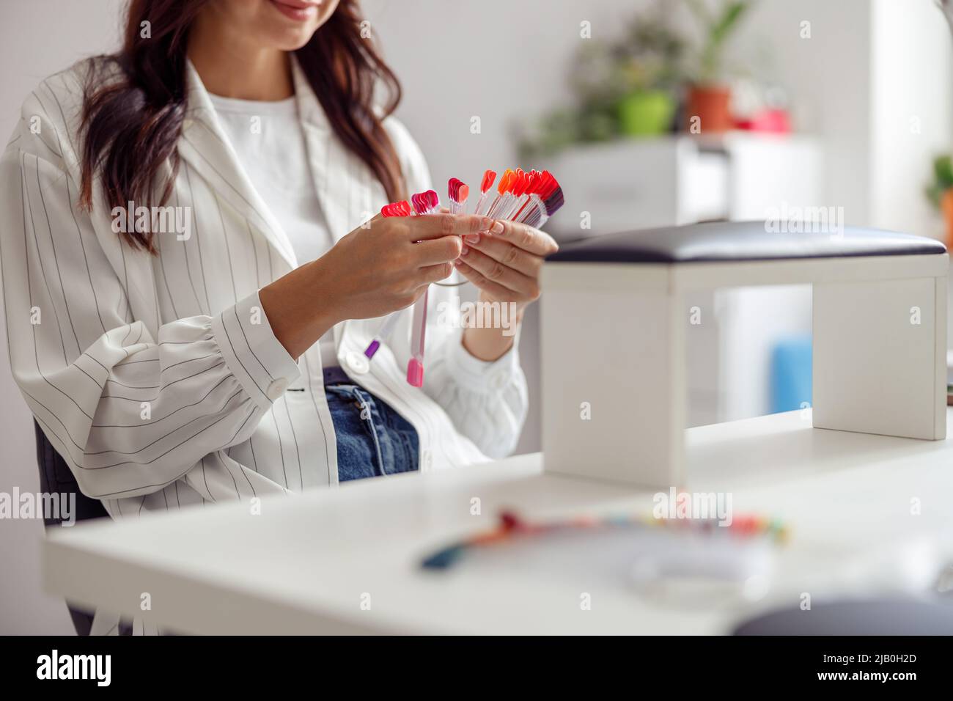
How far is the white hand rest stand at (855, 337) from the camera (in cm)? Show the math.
Opposite edges: (540, 353), (946, 353)
Physical span ≈ 27.5 cm
Apparent span = 946 - 540 = 406 px
Focal length ≈ 1000 px
Distance from the camera = focal length * physical span / apparent span = 1000 * 27.5 / 406 = 67.7 cm
